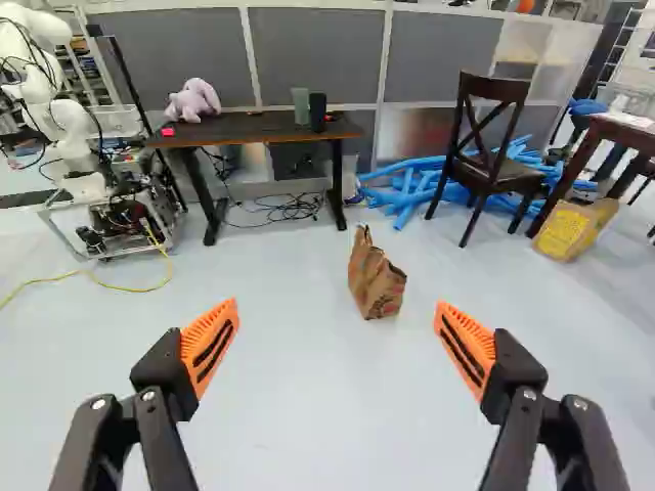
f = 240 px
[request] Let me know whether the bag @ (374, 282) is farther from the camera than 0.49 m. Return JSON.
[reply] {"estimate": true}
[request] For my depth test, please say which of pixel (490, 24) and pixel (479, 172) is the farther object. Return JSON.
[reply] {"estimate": "pixel (490, 24)"}
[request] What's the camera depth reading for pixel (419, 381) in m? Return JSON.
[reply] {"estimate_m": 0.97}
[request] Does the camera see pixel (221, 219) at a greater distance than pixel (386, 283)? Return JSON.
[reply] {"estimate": true}
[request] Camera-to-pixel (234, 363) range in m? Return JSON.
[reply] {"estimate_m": 1.01}
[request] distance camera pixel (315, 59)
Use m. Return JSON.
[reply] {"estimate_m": 1.62}
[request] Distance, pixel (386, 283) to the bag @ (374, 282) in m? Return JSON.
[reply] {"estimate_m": 0.09}
